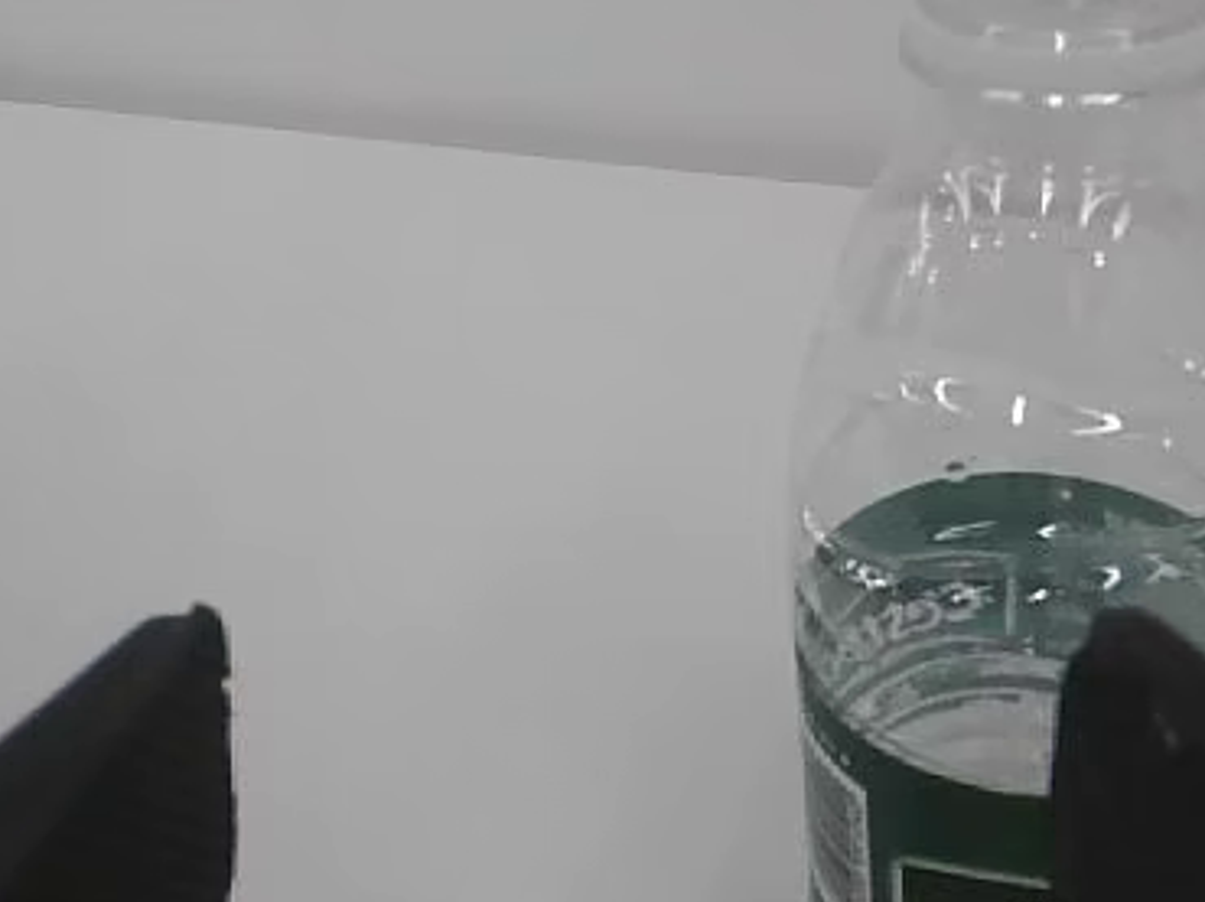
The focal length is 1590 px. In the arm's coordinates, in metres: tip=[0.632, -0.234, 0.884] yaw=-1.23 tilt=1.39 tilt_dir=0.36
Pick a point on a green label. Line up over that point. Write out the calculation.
Green label: pixel (946, 604)
Spot straight below the gripper: below the picture
Error right in the picture ≈ 0.035 m
Error up in the picture ≈ 0.047 m
Picture right, in the arm's axes = (cos(yaw), sin(yaw)) = (cos(-1.23), sin(-1.23)) = (0.334, -0.942)
Picture up, in the arm's axes = (-sin(yaw), cos(yaw)) = (0.942, 0.334)
Move = error right × picture right + error up × picture up = 0.035 × (0.334, -0.942) + 0.047 × (0.942, 0.334) = (0.056, -0.017) m
Goal = tip + move = (0.632, -0.234) + (0.056, -0.017) = (0.688, -0.251) m
Length of the move = √(0.056² + (-0.017)²) = 0.059 m
Lined up already (within 0.02 m)? 0.059 ≥ 0.02, so no
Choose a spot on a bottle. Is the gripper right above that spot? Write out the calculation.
Bottle: pixel (1047, 353)
Spot straight below the gripper: below the picture
Error right in the picture ≈ 0.100 m
Error up in the picture ≈ 0.241 m
Picture right, in the arm's axes = (cos(yaw), sin(yaw)) = (cos(-1.23), sin(-1.23)) = (0.334, -0.942)
Picture up, in the arm's axes = (-sin(yaw), cos(yaw)) = (0.942, 0.334)
Move = error right × picture right + error up × picture up = 0.100 × (0.334, -0.942) + 0.241 × (0.942, 0.334) = (0.260, -0.014) m
Goal = tip + move = (0.632, -0.234) + (0.260, -0.014) = (0.892, -0.248) m
Length of the move = √(0.260² + (-0.014)²) = 0.260 m
Lined up (within 0.02 m)? 0.260 ≥ 0.02, so no
